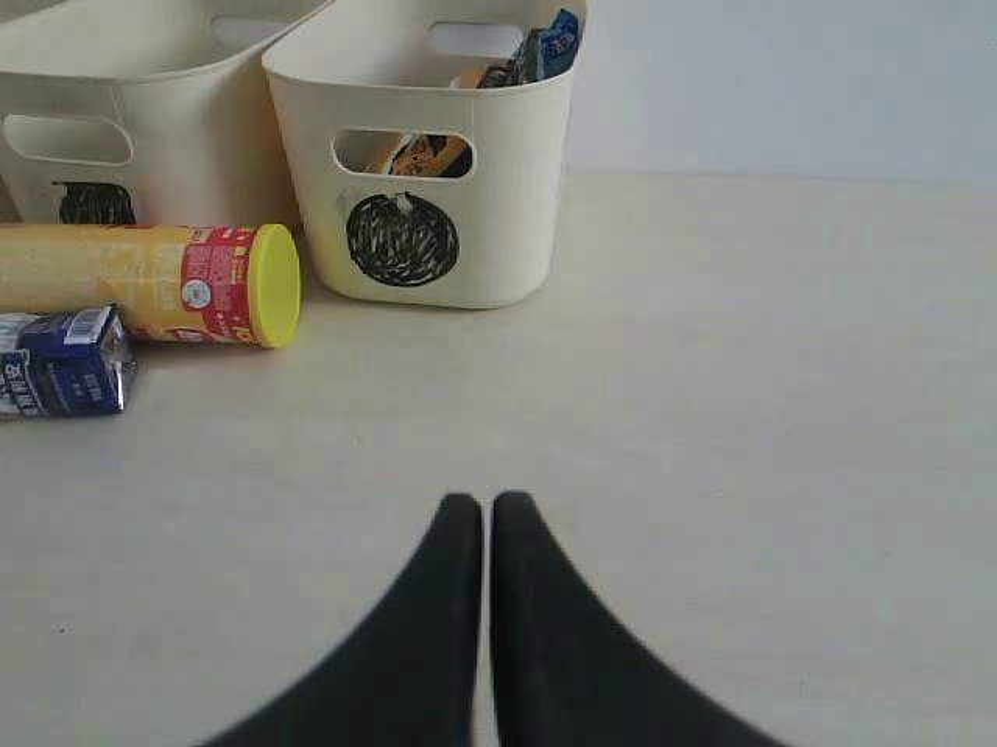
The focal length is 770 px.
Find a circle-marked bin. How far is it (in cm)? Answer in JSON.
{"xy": [362, 69], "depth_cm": 58.7}
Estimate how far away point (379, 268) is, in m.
0.472
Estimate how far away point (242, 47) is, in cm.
64.5
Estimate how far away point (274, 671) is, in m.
0.289
